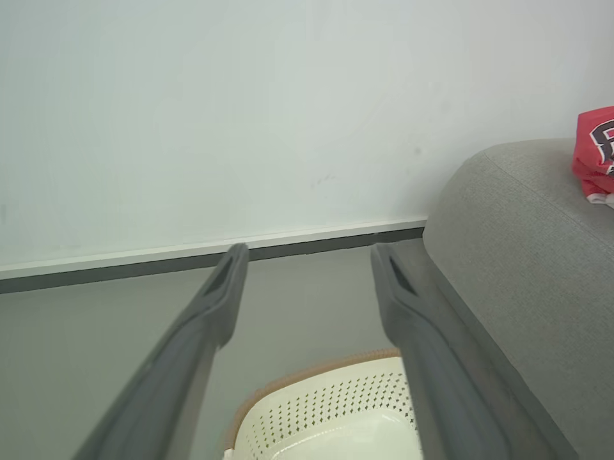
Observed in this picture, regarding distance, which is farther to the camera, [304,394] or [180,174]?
[180,174]

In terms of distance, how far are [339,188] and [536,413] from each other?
50.2 cm

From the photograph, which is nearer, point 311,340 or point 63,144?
point 63,144

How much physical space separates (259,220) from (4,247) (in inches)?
18.07

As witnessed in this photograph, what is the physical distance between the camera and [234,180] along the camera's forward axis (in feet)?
1.879

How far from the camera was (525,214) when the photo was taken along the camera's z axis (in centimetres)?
43.2

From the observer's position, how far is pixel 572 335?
363mm

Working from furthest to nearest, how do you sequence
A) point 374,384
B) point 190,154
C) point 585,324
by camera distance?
point 190,154, point 374,384, point 585,324

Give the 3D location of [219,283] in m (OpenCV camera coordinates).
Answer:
(-0.027, 0.017, 0.094)

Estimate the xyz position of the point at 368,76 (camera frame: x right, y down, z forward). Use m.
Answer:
(0.105, -0.259, 0.528)

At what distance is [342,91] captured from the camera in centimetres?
53.1

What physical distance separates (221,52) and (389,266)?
0.465m

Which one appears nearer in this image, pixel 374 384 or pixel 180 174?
pixel 374 384

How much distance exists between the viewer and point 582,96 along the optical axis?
0.678 meters

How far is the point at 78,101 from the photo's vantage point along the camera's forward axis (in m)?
0.431

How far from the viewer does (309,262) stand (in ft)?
2.362

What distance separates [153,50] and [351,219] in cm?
48.0

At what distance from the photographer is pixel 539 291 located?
0.402m

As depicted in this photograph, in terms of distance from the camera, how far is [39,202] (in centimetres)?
49.5

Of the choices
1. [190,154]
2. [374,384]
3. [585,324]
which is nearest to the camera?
[585,324]

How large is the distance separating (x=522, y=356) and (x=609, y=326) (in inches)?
5.14

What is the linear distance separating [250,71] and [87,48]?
216 mm

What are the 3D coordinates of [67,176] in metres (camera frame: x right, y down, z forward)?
(-0.384, -0.086, 0.485)
